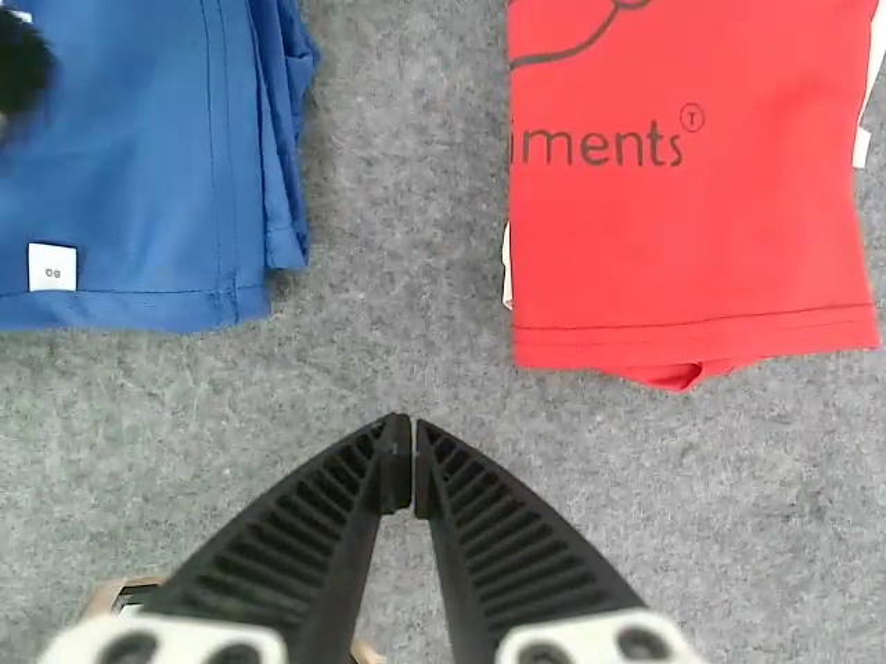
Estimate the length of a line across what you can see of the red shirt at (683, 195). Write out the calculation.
Real size ~ 13.5 cm
Edges: (510, 195), (852, 195)
Apparent size = 852 - 510 = 342 px
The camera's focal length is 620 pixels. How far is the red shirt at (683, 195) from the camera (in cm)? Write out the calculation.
Distance from the camera = focal length * real size / apparent size = 620 * 13.5 / 342 = 24.5 cm
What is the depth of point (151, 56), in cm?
21.4
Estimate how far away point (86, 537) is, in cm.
25.3
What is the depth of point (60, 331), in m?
0.243
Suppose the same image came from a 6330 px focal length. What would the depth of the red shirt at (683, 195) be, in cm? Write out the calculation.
Distance from the camera = focal length * real size / apparent size = 6330 * 13.5 / 342 = 249.9 cm
